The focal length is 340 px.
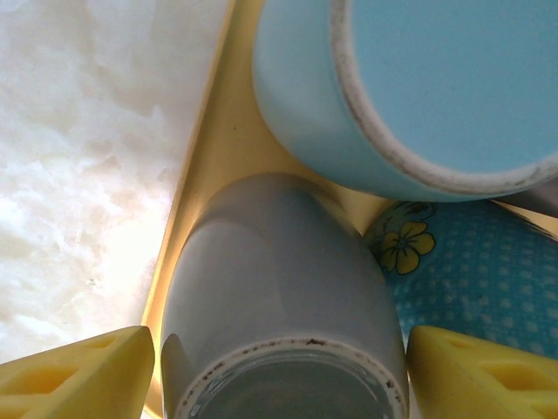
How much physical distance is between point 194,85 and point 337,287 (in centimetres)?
11.2

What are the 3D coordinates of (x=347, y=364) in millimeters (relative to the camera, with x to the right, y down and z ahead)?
(15, 32, 73)

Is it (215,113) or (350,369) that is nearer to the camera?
(350,369)

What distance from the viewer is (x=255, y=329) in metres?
0.072

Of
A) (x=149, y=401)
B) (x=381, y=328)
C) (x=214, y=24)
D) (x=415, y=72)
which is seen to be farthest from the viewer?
(x=149, y=401)

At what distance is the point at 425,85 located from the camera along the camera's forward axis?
54mm

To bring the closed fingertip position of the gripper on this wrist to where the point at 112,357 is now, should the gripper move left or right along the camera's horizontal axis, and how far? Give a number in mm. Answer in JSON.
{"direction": "left", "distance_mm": 36}

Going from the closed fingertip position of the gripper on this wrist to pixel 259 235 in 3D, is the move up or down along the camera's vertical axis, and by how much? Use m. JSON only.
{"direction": "up", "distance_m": 0.029}

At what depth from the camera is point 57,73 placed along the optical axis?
0.479ft

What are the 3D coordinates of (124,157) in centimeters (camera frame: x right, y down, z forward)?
(-7.1, -2.6, 15.7)

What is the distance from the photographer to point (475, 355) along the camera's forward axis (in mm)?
72

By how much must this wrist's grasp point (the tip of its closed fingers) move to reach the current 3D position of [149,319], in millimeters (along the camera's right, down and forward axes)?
(-67, 19, 80)

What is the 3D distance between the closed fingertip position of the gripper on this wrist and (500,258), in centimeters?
7.2

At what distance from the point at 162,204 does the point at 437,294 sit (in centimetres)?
12.3

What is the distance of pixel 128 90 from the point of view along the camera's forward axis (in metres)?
0.149

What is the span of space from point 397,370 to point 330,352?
0.059 ft

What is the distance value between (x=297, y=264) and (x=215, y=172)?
0.283 ft

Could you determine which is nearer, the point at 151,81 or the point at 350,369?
the point at 350,369

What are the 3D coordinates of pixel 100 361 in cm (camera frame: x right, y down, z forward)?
(-3.7, 3.1, 7.0)

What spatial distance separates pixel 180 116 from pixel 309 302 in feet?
0.366

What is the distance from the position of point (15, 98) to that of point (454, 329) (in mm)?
193

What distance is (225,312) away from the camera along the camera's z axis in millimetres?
78

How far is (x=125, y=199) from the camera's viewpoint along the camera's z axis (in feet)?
0.532

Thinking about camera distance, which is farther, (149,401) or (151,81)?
(149,401)

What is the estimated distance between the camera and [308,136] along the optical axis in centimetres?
8.3

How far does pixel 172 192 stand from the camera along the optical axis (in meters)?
0.162

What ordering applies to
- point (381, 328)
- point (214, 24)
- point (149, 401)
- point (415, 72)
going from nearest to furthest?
1. point (415, 72)
2. point (381, 328)
3. point (214, 24)
4. point (149, 401)
